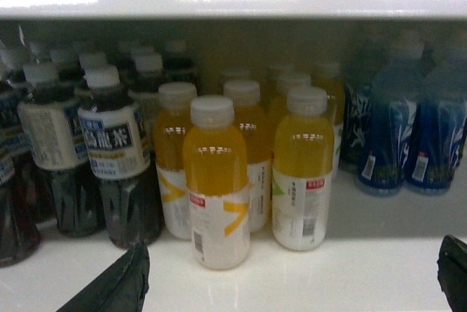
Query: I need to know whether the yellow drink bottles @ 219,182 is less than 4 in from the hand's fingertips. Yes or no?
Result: No.
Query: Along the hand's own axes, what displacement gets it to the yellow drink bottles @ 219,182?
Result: 2.0 in left / 3.9 in down / 8.0 in forward.
